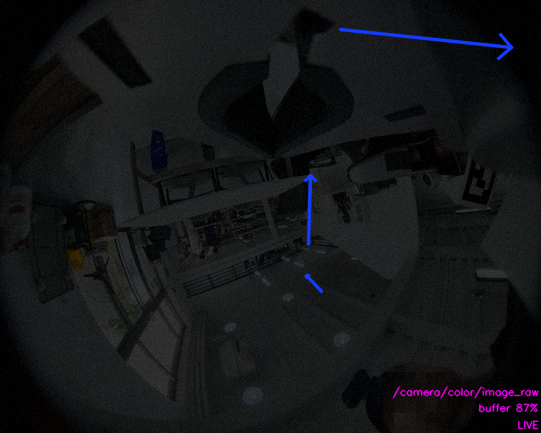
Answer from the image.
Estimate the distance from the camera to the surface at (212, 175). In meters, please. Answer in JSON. {"value_m": 1.02}
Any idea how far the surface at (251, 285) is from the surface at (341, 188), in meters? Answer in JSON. {"value_m": 5.72}
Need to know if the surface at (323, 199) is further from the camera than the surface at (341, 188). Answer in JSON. {"value": true}
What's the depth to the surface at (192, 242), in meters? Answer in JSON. {"value_m": 3.59}
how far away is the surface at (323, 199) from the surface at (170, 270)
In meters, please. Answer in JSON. {"value_m": 6.21}
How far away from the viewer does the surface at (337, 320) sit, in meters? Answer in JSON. {"value_m": 3.78}
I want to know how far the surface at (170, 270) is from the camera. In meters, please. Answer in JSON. {"value_m": 4.00}
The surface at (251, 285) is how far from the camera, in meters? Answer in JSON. {"value_m": 5.61}
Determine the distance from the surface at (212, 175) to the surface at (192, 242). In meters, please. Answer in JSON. {"value_m": 3.41}
